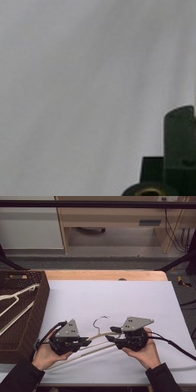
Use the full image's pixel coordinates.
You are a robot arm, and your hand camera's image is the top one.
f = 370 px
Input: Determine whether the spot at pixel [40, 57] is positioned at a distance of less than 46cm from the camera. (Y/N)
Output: Y
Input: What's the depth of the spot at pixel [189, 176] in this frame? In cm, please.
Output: 7.5cm
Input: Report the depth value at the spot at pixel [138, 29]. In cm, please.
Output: 29.2cm
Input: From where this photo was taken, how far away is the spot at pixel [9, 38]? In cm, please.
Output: 30.5cm
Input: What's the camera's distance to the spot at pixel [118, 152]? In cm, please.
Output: 23.2cm
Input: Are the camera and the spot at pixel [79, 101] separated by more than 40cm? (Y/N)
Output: N
